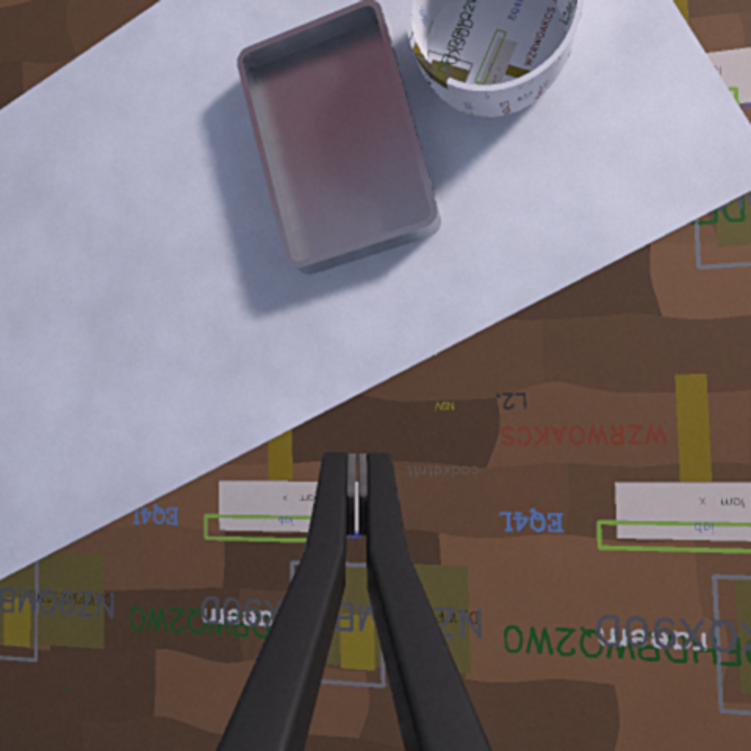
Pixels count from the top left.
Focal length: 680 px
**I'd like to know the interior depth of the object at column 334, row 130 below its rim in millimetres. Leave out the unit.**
14

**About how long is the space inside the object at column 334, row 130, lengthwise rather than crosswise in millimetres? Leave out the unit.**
107

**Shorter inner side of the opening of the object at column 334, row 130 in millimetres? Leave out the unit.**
68

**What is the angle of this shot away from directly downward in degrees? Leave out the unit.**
12

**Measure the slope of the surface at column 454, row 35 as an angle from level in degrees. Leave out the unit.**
0

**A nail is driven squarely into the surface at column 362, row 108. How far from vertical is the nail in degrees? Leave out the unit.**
0

